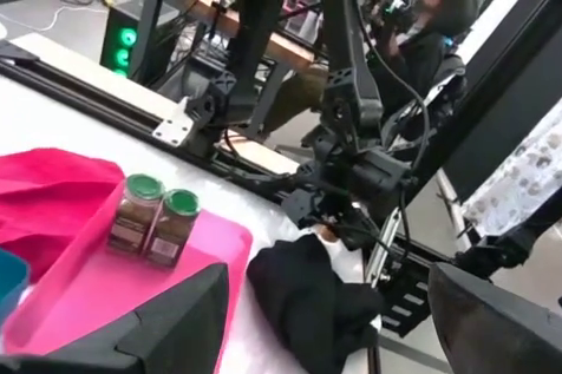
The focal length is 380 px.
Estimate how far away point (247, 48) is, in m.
0.59
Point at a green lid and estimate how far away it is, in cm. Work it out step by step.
Position in the image: (144, 187)
Opposite edges: (126, 181), (162, 193)
Span in the image = √((162 - 126)² + (193 - 181)²) = 38 px
Real span ≈ 4.1 cm
Distance = focal length · real span / span in the image = 380 · 4.1 / 38 = 41.0 cm
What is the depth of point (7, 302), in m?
0.34
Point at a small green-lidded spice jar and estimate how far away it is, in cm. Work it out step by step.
Position in the image: (181, 208)
Opposite edges: (157, 222), (190, 233)
Span in the image = √((190 - 157)² + (233 - 222)²) = 35 px
Real span ≈ 3.9 cm
Distance = focal length · real span / span in the image = 380 · 3.9 / 35 = 42.3 cm
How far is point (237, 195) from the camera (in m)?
0.69
